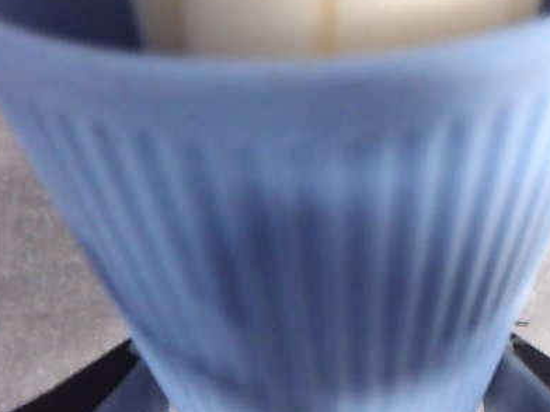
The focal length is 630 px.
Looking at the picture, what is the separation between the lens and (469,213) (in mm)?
62

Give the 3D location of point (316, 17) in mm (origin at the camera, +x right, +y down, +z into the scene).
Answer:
(7, -30, 101)

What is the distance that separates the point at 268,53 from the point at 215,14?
10 mm

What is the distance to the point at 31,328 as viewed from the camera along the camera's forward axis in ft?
0.62

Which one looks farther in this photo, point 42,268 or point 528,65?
point 42,268

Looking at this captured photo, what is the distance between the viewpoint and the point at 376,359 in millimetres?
76

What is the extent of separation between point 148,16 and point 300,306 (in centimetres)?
5.7

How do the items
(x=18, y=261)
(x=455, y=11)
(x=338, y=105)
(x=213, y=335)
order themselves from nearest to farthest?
(x=338, y=105) < (x=213, y=335) < (x=455, y=11) < (x=18, y=261)

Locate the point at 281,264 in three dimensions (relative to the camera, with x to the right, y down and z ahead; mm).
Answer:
(1, 6, 64)

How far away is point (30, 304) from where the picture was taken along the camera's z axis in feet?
0.60

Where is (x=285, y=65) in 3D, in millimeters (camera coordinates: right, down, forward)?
(1, -12, 52)

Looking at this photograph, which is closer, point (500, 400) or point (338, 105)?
point (338, 105)

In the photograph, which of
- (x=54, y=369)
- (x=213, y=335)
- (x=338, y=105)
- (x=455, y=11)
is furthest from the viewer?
(x=54, y=369)

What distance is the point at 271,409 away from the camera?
3.34 inches

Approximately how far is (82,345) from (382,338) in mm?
152

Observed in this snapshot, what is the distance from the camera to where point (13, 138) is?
0.516 feet

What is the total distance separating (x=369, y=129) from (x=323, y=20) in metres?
0.05

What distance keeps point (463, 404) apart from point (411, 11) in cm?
6.3

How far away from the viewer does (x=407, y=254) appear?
0.211 feet

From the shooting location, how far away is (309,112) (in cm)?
5.3

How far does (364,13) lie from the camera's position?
10.1cm

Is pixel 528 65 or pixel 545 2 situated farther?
pixel 545 2
